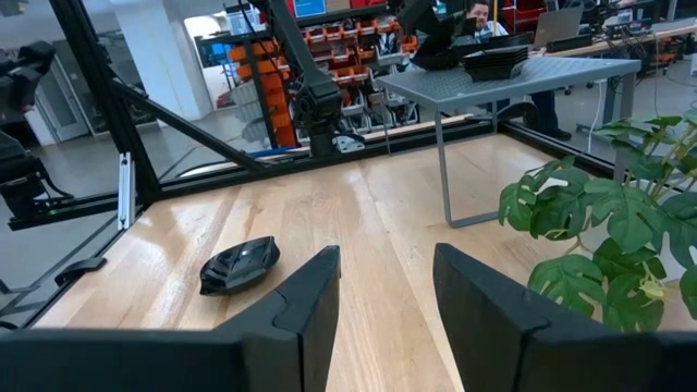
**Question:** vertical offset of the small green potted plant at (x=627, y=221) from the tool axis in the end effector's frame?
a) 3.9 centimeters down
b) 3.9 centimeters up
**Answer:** a

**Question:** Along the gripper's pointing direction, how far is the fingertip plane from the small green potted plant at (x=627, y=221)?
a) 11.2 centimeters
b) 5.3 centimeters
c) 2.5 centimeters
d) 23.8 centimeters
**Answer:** a

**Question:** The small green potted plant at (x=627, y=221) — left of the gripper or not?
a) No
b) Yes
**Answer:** a

